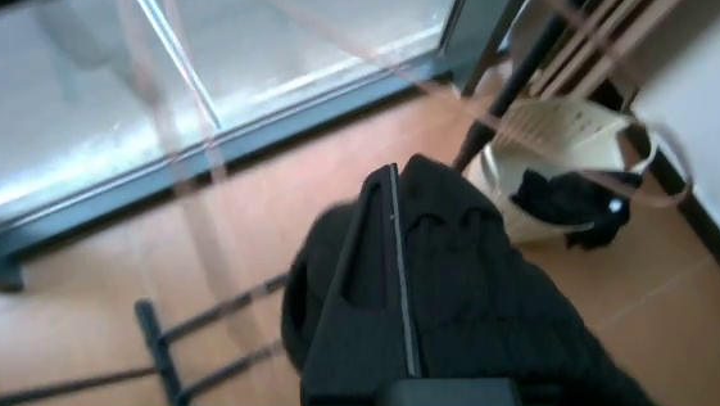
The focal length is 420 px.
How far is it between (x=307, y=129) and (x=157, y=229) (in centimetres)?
56.1

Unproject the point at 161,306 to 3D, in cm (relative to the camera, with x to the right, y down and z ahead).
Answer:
(-57.4, 29.8, 122.9)

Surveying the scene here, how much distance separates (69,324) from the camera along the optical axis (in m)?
1.207

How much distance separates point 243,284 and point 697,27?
1504mm

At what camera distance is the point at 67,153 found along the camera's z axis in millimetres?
1155

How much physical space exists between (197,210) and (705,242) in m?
1.685

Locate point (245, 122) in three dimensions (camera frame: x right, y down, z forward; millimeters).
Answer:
(-371, -262, 1373)

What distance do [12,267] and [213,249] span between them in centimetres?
55.1

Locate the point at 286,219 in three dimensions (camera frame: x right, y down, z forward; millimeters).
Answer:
(-230, 49, 1330)

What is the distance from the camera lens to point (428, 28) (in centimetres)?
139.4

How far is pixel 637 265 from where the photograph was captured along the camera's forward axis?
1.340 m

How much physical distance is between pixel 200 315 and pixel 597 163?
124.0 cm

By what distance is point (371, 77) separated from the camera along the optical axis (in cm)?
147.2

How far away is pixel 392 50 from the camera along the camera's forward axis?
1.425 metres

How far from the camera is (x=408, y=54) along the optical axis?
4.837ft

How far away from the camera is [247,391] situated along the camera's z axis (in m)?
1.165

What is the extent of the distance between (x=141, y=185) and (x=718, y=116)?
1.755 metres

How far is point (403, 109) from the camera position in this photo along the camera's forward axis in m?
1.485
